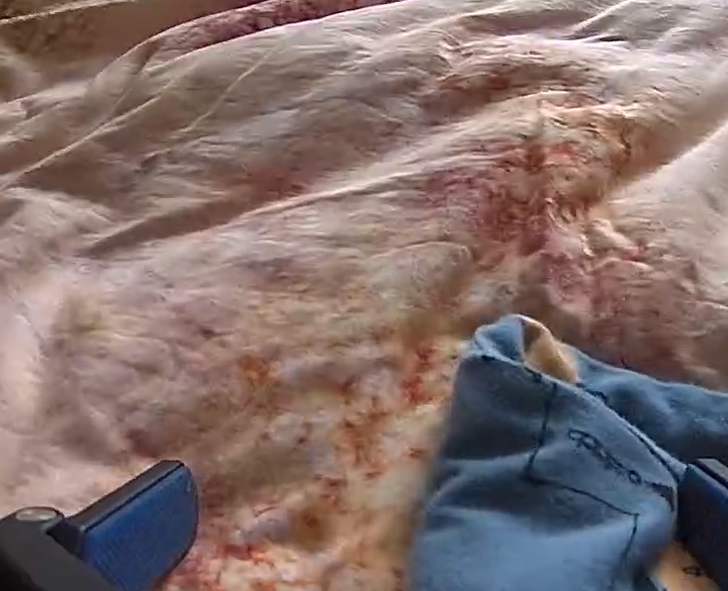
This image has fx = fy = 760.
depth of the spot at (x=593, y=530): 12 centimetres.
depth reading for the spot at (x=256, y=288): 20 centimetres.
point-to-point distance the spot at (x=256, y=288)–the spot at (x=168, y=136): 9 centimetres.
